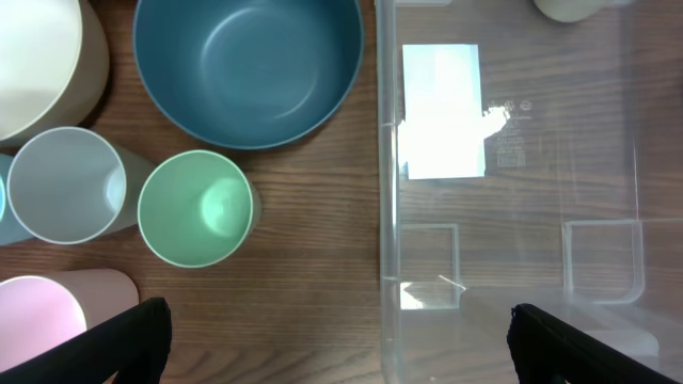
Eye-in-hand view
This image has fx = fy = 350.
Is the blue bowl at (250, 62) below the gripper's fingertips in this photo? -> No.
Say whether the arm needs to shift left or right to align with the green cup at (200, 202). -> Going by the photo, left.
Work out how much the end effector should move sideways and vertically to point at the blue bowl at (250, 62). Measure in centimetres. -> Move the gripper 8.5 cm to the left and 4.1 cm up.
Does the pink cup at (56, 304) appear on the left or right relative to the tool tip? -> For the pink cup at (56, 304), it's left.
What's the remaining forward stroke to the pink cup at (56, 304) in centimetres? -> That'd be 13.7 cm.
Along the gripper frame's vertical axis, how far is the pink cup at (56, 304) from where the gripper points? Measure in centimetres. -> The TCP, moving up or down in the gripper frame to center on the pink cup at (56, 304), needs to go 13.0 cm down.
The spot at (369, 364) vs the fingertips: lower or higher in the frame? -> The spot at (369, 364) is lower in the frame.
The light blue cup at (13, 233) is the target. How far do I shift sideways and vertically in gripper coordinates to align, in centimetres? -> To center the light blue cup at (13, 233) on the tool axis, the gripper moves 23.0 cm to the left and 5.8 cm down.
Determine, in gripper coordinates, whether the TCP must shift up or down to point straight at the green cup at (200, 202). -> In the gripper's own frame, pointing straight at the green cup at (200, 202) requires the gripper to move down.
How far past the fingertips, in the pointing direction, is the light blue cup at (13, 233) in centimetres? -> Still 13.1 cm.
